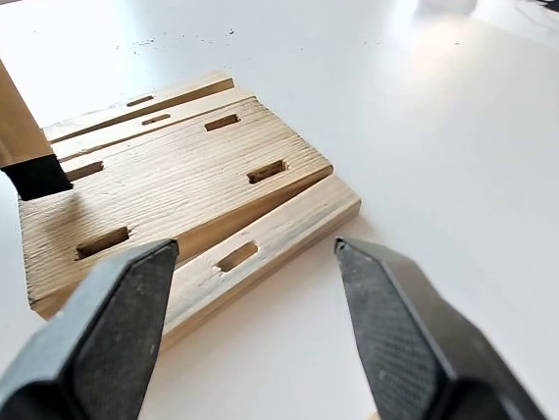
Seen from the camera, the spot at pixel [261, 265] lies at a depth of 181 millimeters.
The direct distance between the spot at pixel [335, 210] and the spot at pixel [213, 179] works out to 92 millimeters.
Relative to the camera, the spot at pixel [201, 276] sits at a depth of 173 millimeters.
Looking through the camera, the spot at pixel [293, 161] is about 232 millimeters away.
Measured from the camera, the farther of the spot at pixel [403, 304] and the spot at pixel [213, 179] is the spot at pixel [213, 179].
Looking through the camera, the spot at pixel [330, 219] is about 207 millimeters away.
